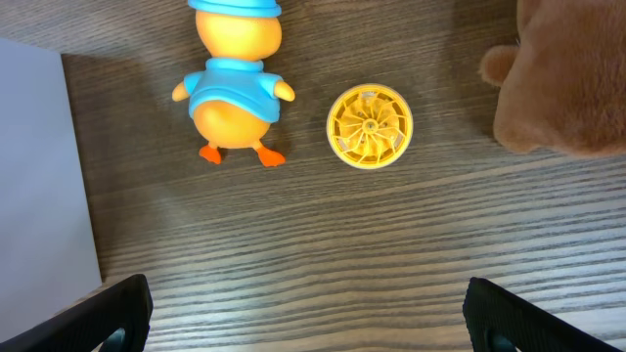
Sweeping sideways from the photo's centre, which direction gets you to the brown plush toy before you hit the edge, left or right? right
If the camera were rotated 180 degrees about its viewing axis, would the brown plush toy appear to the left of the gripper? yes
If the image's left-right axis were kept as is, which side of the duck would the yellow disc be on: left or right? right
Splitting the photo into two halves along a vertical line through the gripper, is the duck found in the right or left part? left
